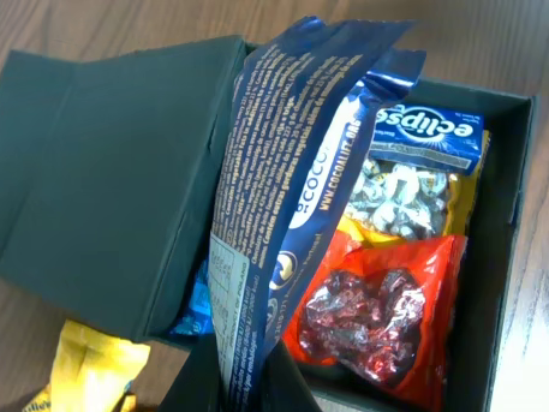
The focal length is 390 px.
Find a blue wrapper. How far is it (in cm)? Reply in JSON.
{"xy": [428, 137], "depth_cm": 24.0}
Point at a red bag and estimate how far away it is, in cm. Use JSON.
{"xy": [369, 324], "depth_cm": 23.8}
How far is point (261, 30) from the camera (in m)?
0.34
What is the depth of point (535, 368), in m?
0.26
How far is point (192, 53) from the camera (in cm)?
27.3
